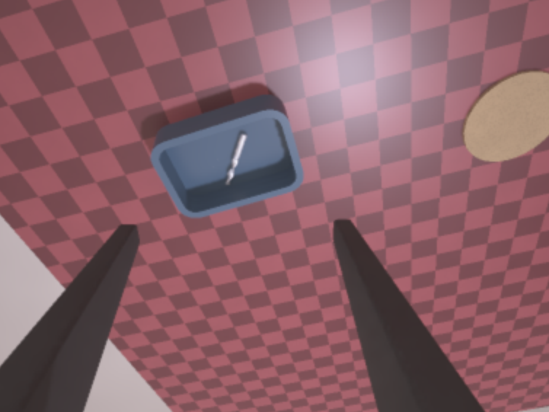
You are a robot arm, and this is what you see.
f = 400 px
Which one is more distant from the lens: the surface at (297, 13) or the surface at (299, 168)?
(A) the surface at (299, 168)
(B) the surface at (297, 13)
(A) the surface at (299, 168)

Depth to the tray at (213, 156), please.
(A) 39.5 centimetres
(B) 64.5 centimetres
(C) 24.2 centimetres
(A) 39.5 centimetres

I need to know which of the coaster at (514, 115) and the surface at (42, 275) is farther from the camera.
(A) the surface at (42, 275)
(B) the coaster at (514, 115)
(A) the surface at (42, 275)

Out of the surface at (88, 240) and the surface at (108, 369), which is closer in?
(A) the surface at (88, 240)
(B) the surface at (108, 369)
(A) the surface at (88, 240)

